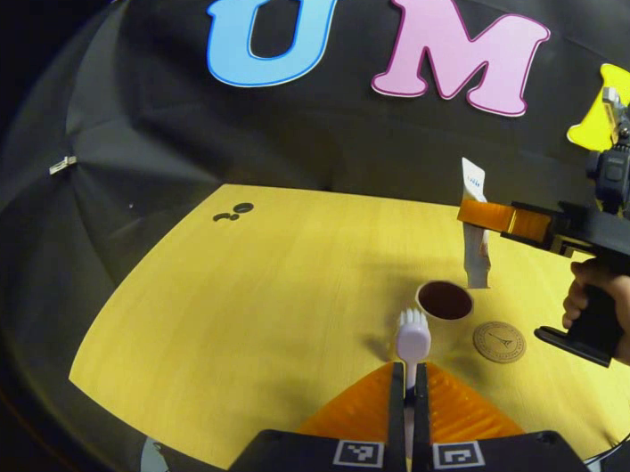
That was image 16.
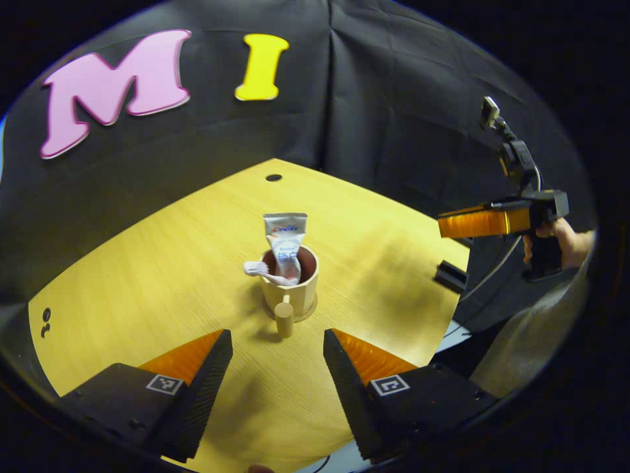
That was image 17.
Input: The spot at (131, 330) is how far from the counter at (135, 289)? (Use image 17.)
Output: From the counter at (135, 289) to the spot at (131, 330) it is 9.8 cm.
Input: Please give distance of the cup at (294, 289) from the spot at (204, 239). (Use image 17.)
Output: In the real scene, the cup at (294, 289) and the spot at (204, 239) are separated by 28.5 cm, point to point.
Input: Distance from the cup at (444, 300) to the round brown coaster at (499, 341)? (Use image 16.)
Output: The round brown coaster at (499, 341) and the cup at (444, 300) are 13.1 cm apart.
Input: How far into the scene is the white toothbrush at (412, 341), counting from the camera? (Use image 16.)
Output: The depth of the white toothbrush at (412, 341) is 12.0 cm.
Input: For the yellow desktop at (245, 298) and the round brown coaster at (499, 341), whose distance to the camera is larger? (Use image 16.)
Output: Of the yellow desktop at (245, 298) and the round brown coaster at (499, 341), the more distant from the viewpoint is the yellow desktop.
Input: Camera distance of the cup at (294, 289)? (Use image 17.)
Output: The cup at (294, 289) sits 22.1 cm from the camera.
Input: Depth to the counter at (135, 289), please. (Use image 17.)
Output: The distance between the lens and the counter at (135, 289) is 28.1 cm.
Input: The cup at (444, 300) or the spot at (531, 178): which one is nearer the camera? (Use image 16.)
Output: Of the spot at (531, 178) and the cup at (444, 300), the one nearer the lens is the cup at (444, 300).
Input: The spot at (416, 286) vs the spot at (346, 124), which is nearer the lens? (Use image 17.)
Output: When the spot at (416, 286) and the spot at (346, 124) are compared by distance to the camera, the closer is the spot at (416, 286).
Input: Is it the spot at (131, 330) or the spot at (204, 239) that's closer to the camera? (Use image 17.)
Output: Between the spot at (131, 330) and the spot at (204, 239), the one closer to the camera is the spot at (131, 330).
